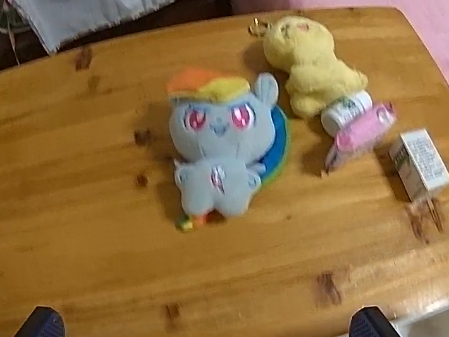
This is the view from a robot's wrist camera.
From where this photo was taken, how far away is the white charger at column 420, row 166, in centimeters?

approx. 32.0 cm

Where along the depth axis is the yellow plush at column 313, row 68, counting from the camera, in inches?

approx. 13.3 in

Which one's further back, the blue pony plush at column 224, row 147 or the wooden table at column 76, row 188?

the wooden table

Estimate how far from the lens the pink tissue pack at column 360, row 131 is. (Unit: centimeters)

approx. 32.5 cm

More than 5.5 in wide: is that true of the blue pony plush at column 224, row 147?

nope

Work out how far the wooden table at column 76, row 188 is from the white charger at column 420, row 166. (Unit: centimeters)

approx. 33.2 cm

